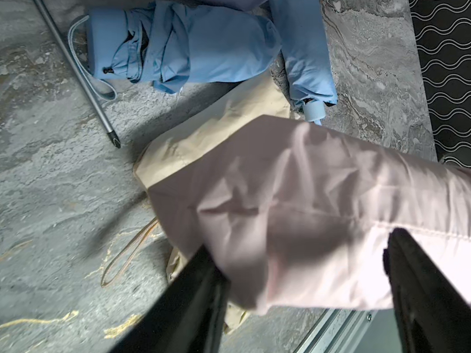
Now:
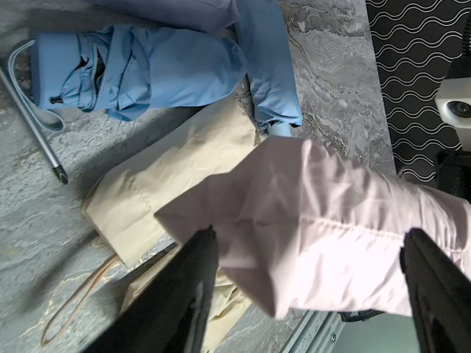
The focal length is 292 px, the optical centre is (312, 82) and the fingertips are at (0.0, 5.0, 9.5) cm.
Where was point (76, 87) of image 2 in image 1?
[124, 59]
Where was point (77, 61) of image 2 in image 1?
[125, 35]
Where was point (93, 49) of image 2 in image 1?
[138, 23]
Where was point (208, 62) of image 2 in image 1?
[243, 38]
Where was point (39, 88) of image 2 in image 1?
[93, 59]
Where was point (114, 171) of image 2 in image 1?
[160, 138]
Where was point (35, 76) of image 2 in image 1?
[90, 48]
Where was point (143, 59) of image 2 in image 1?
[183, 34]
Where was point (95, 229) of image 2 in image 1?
[145, 190]
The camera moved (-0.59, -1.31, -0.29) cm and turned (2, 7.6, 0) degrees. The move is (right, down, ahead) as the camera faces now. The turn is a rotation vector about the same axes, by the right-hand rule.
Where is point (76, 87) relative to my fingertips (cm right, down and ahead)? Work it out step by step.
In image 1: (124, 59)
Lens distortion: small, but non-square pixels can throw off triangulation
Estimated depth ≈ 21.3 cm
Right of the camera = (x − centre x) × depth ÷ focal length = (76 − 312) × 21.3 ÷ 292 = -17.2 cm
Down from the camera = (y − centre y) × depth ÷ focal length = (87 − 82) × 21.3 ÷ 292 = 0.4 cm
From the fingertips = (right, down, depth) − fingertips = (-17.2, 0.4, 21.3) − (0.0, 5.0, 9.5) = (-17.2, -4.6, 11.8) cm
If I closed now, would that point be between the fingertips? no
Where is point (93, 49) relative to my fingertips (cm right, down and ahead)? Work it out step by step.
In image 1: (138, 23)
Lens distortion: small, but non-square pixels can throw off triangulation
Estimated depth ≈ 21.6 cm
Right of the camera ≈ -16.1 cm
Down from the camera ≈ -2.3 cm
From the fingertips = (right, down, depth) − fingertips = (-16.1, -2.3, 21.6) − (0.0, 5.0, 9.5) = (-16.1, -7.3, 12.1) cm
If I closed now, would that point be between the fingertips? no
